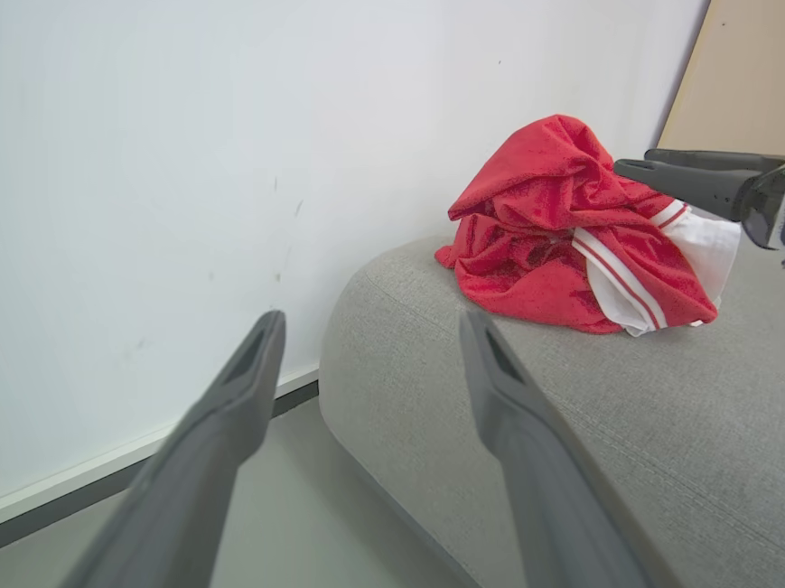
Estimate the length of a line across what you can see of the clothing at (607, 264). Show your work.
True size ≈ 23.1 cm
Endpoints: (475, 176), (695, 322)
Size in pixels = sqrt((695 - 475)^2 + (322 - 176)^2) = 264 px
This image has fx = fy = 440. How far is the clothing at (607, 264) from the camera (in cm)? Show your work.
Distance = focal length * true size / size in pixels = 440 * 23.1 / 264 = 38.5 cm
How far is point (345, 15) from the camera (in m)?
0.494
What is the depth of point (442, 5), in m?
0.575
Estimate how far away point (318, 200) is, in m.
0.588
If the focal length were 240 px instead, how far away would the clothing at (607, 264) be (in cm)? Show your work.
Distance = focal length * true size / size in pixels = 240 * 23.1 / 264 = 21.0 cm
